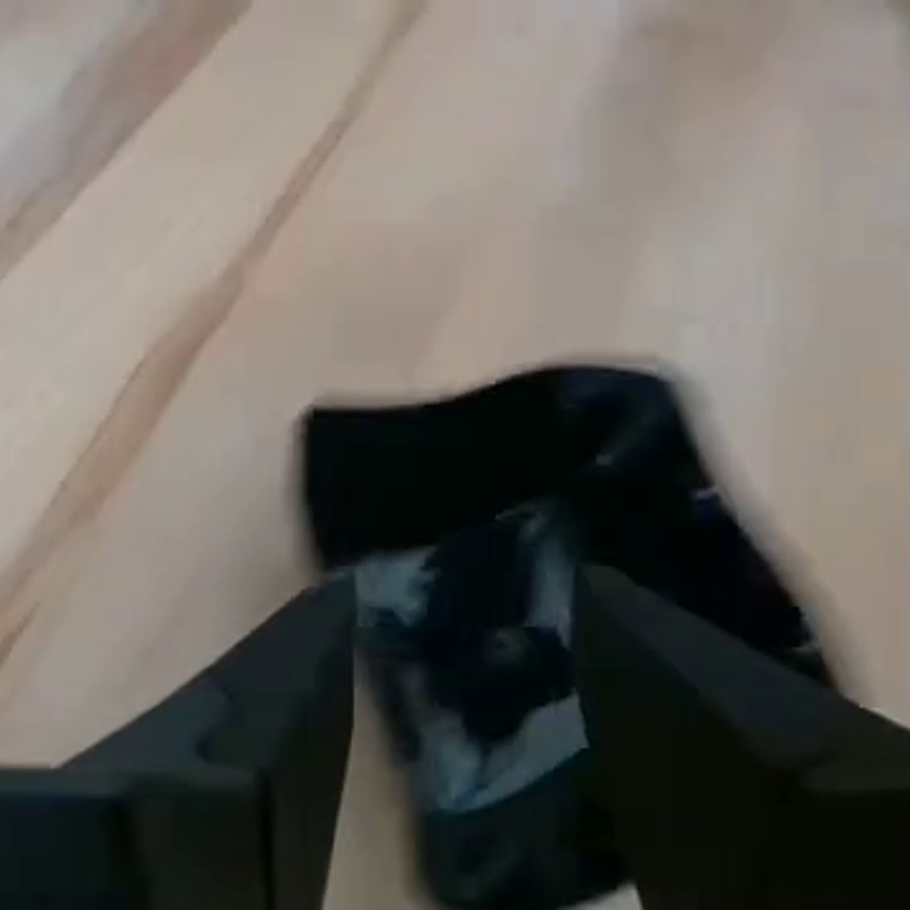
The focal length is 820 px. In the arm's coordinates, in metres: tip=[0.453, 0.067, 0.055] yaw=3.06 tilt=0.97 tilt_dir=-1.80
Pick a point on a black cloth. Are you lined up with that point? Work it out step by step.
Black cloth: pixel (539, 620)
Going straight down, the gripper lands at: (394, 687)
Offset right in the picture ≈ 0.024 m
Offset up in the picture ≈ 0.011 m
Picture right, in the arm's axes = (cos(yaw), sin(yaw)) = (cos(3.06), sin(3.06)) = (-0.997, 0.082)
Picture up, in the arm's axes = (-sin(yaw), cos(yaw)) = (-0.082, -0.997)
Move = offset right * picture right + offset up * picture up = 0.024 * (-0.997, 0.082) + 0.011 * (-0.082, -0.997) = (-0.025, -0.009) m
Goal = tip + move = (0.453, 0.067) + (-0.025, -0.009) = (0.428, 0.058) m
Distance to move = sqrt((-0.025)^2 + (-0.009)^2) = 0.027 m
Lined up (within 0.02 m)? 0.027 >= 0.02, so no
